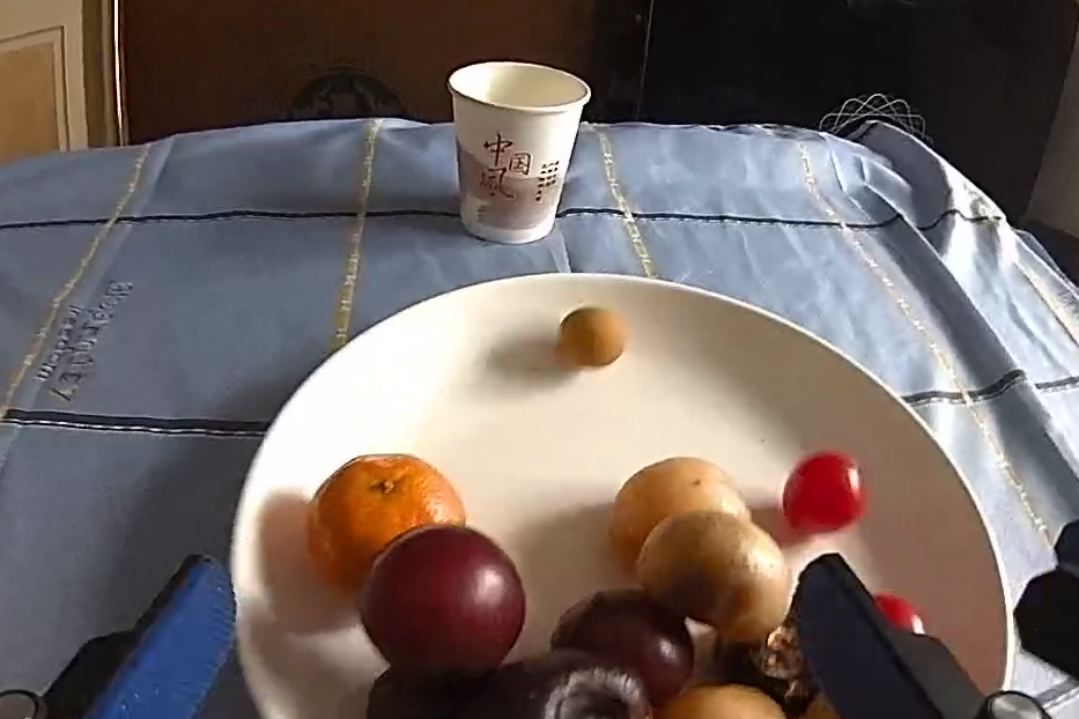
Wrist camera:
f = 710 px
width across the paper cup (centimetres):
6.1
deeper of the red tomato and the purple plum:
red tomato
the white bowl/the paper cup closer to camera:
white bowl
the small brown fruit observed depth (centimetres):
28.8
